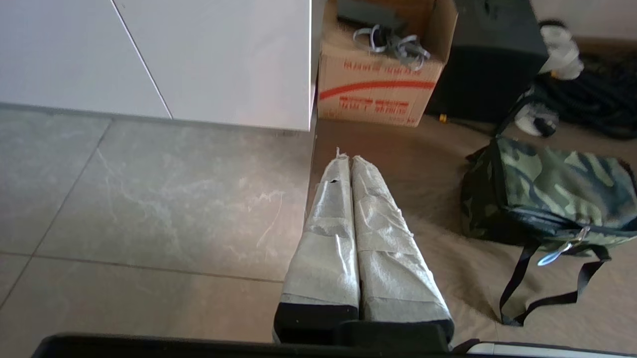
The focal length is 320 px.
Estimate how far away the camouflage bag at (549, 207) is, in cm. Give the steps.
Physical size ≈ 35.0 cm
Edges: (522, 143), (584, 287)
Size in pixels = √((584 - 522)² + (287 - 143)²) = 157 px
Distance = focal length · physical size / size in pixels = 320 · 35.0 / 157 = 71.3 cm
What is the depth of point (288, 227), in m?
0.80
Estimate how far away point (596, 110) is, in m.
1.00
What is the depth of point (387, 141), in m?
0.96
